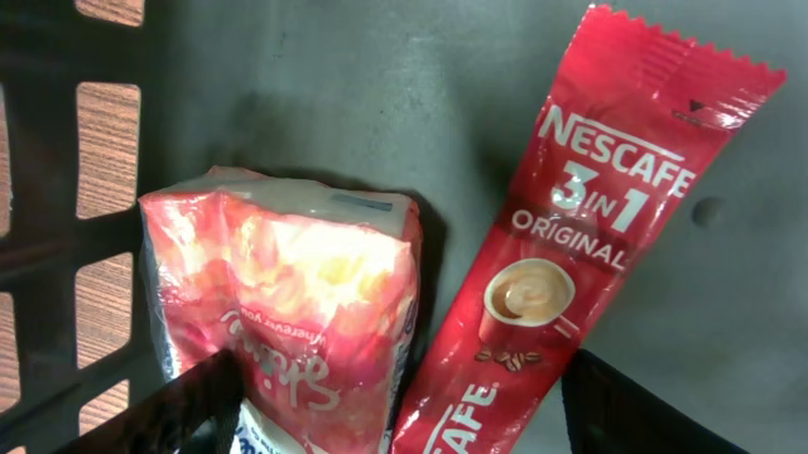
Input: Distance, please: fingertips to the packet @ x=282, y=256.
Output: 3.9 centimeters.
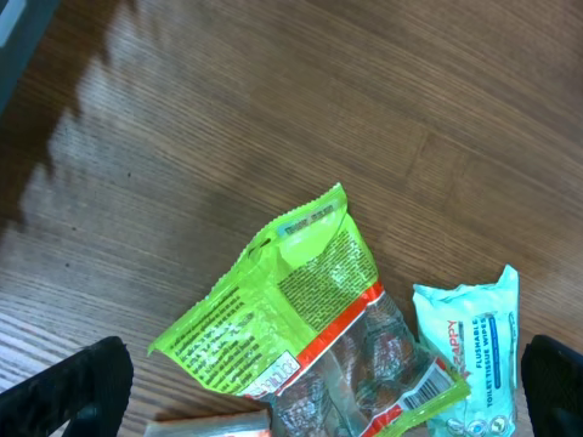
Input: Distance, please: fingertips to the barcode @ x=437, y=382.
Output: 19.0 centimeters.
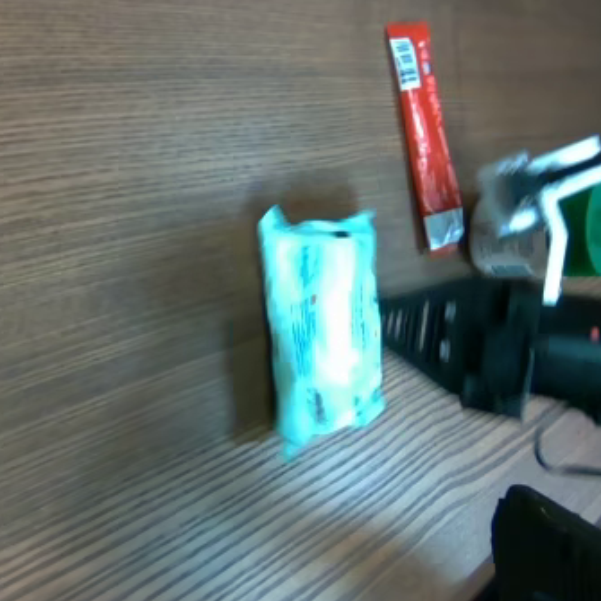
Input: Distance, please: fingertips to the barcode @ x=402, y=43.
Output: 36.3 centimeters.
